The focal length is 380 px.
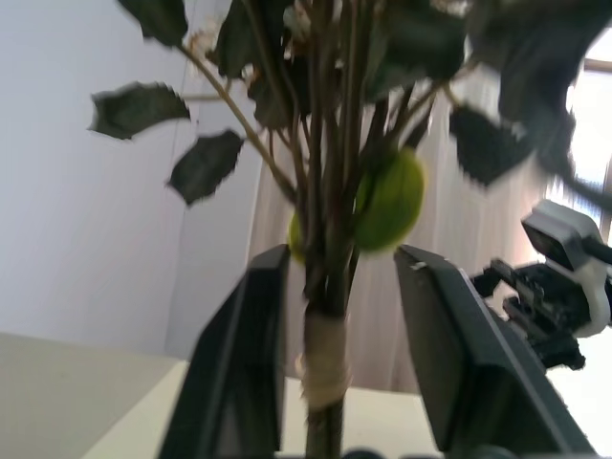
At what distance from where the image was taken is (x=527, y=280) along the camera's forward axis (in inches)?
10.12

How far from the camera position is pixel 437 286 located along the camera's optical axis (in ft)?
0.247

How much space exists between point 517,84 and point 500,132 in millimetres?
15

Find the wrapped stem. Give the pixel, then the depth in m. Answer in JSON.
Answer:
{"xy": [326, 359], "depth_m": 0.100}

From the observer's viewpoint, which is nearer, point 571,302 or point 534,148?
point 534,148

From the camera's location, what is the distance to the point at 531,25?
6.5cm

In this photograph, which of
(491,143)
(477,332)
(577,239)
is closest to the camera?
(477,332)

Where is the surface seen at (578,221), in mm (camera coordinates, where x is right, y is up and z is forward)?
(156, 6, 214)

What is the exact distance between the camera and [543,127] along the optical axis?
72 mm

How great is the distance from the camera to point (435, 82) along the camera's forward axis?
0.240 feet

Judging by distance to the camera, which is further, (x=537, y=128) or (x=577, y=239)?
(x=577, y=239)

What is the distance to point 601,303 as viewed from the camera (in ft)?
0.761

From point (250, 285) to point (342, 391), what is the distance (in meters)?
0.047

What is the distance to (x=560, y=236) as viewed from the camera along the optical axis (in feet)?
0.691

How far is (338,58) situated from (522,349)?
0.208 feet

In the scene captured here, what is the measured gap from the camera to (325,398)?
10.1 cm

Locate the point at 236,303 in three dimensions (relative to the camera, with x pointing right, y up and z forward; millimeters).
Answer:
(-13, -14, 72)
